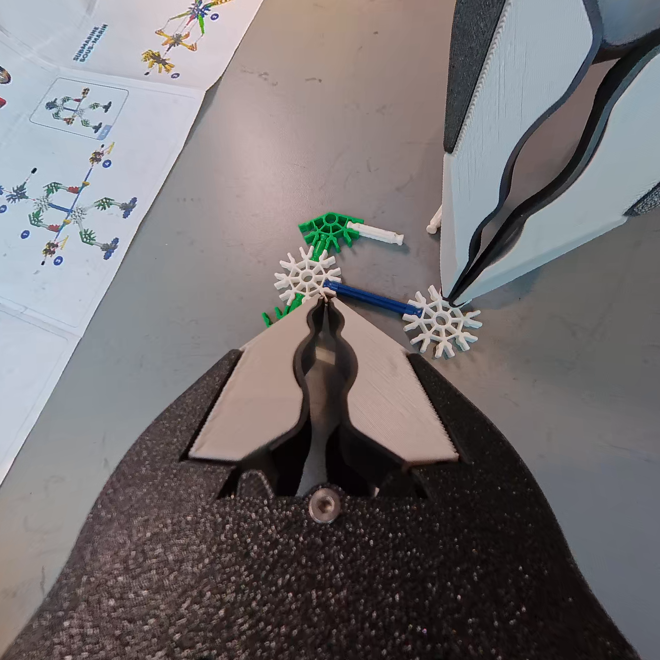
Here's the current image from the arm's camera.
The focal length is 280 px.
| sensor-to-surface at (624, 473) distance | 12.2 cm |
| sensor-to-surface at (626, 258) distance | 14.2 cm |
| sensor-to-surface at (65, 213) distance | 19.3 cm |
